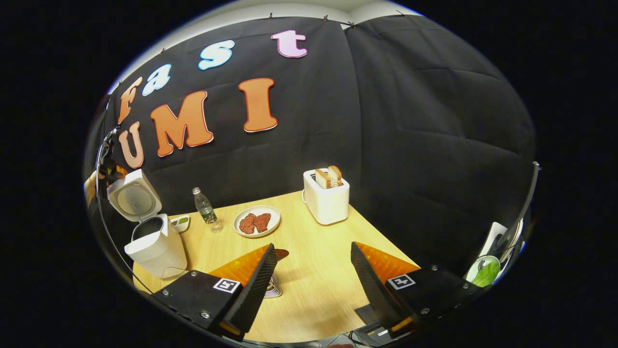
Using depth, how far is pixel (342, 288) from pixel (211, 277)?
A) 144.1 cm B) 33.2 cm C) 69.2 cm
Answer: B)
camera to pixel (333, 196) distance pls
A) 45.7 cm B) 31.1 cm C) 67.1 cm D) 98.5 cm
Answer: A)
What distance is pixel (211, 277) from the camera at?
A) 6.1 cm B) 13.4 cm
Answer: A)
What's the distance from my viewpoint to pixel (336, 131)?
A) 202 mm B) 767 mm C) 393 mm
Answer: B)
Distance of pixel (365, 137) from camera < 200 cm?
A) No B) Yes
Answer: B)
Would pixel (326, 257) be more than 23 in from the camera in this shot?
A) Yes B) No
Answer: B)
